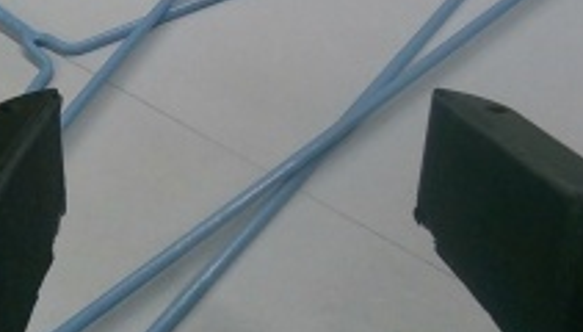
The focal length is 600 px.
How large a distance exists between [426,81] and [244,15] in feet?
0.24

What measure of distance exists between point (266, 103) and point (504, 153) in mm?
129

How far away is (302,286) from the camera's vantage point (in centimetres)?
17.2

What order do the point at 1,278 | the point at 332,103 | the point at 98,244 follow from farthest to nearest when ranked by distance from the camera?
the point at 332,103 > the point at 98,244 > the point at 1,278

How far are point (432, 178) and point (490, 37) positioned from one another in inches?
5.59

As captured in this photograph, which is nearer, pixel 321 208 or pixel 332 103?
pixel 321 208

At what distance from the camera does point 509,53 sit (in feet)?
0.74

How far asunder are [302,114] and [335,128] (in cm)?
1.3

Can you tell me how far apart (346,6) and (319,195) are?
0.09 meters

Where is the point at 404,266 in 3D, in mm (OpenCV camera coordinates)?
(30, 27, 177)

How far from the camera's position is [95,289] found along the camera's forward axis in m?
0.17

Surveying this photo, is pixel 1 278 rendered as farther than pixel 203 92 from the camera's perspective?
No

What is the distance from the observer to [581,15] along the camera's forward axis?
0.24 metres

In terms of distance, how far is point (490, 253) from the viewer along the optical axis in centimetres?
9.1

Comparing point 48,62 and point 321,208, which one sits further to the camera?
point 48,62

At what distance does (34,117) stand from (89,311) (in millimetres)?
93

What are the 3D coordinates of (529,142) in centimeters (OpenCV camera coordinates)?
(3.2, -0.4, 8.8)

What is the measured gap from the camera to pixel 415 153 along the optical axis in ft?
0.65

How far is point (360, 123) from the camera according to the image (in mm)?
205

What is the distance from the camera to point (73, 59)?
217 millimetres

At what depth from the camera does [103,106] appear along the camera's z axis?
205 millimetres

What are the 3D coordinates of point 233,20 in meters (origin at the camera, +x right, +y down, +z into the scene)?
(-0.023, -0.057, 0.232)

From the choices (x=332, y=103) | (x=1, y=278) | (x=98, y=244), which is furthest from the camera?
(x=332, y=103)
